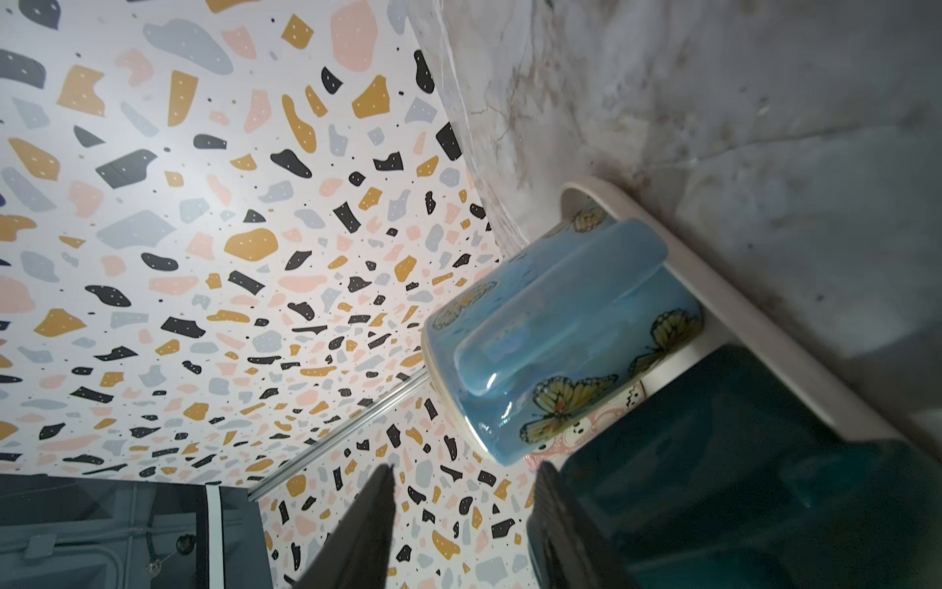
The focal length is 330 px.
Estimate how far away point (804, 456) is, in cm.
9.4
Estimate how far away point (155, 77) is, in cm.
32.1
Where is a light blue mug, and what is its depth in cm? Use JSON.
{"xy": [577, 315], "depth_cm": 11.2}
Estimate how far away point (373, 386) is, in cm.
89.0
